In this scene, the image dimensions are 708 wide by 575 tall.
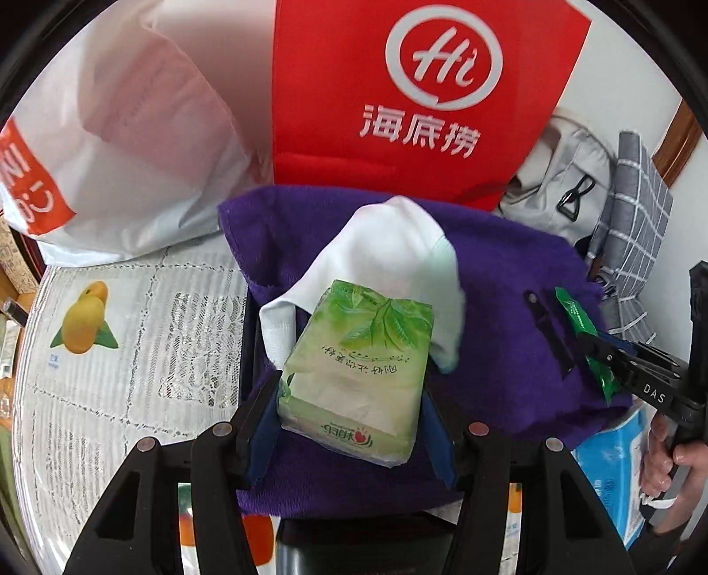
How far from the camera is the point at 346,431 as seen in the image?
0.299 ft

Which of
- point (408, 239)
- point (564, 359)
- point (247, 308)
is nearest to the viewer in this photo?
point (247, 308)

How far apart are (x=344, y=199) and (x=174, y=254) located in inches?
5.66

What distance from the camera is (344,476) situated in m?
0.117

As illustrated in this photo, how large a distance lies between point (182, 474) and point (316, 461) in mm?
75

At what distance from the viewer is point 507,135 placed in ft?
0.542

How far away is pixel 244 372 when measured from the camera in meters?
0.127

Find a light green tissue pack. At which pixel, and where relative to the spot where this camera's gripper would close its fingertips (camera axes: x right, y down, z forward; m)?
[359, 372], offset (0.004, -0.010, -0.027)

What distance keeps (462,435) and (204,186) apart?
208mm

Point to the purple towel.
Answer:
[500,288]

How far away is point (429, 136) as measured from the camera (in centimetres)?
17.4

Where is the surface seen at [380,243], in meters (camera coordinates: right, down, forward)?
(0.019, -0.039, 0.162)

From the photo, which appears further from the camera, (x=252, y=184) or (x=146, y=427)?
(x=252, y=184)

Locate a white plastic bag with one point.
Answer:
[124, 133]

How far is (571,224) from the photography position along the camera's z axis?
0.758 ft

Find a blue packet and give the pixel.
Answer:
(620, 465)

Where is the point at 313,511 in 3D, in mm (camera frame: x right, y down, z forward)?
(-17, 93, 98)

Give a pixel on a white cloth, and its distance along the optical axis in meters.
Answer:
(390,248), 0.163 meters

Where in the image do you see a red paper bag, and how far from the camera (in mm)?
[425, 93], 141 mm

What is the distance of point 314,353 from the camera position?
10.6cm

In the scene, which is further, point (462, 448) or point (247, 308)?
point (247, 308)

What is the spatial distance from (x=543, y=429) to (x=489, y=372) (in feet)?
0.246

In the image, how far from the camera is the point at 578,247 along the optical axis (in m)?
0.252
